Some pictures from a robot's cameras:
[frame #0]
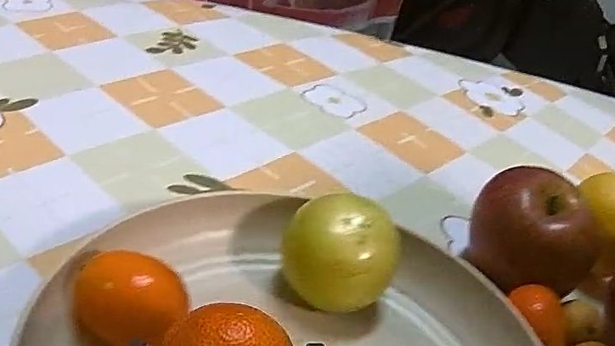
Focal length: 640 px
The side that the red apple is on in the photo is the right.
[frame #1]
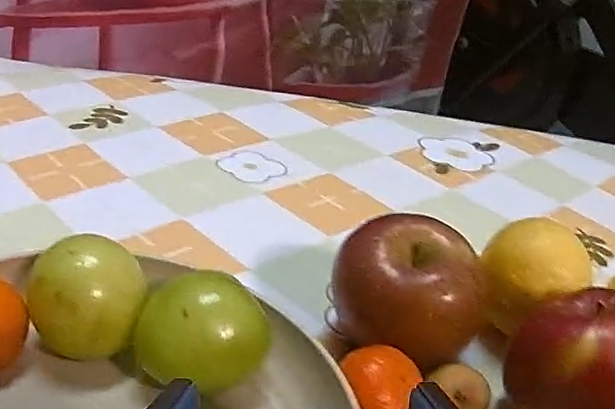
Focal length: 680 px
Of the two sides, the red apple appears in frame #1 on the right.
